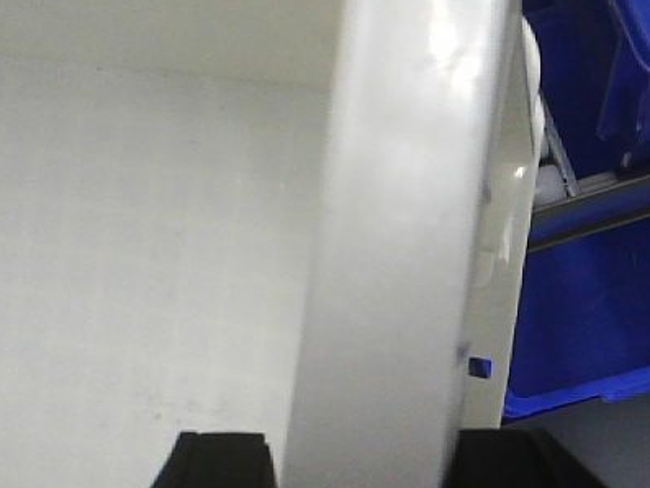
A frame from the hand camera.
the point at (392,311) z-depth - 8.0 cm
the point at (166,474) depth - 9.7 cm
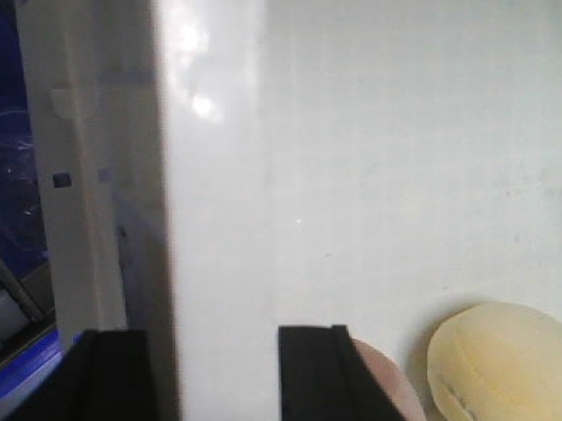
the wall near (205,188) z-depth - 8.2 cm
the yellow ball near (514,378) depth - 31.4 cm
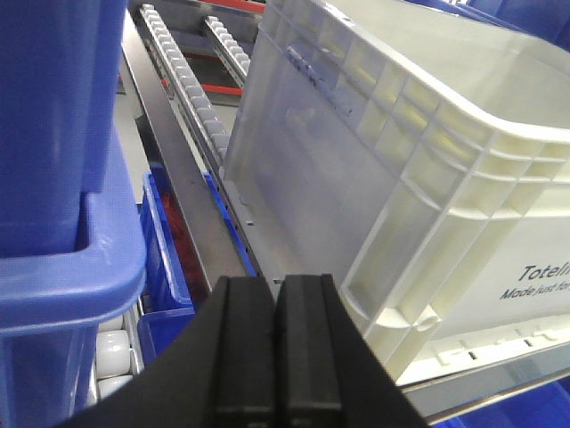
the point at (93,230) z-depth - 18.0 cm
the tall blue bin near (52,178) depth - 16.6 cm
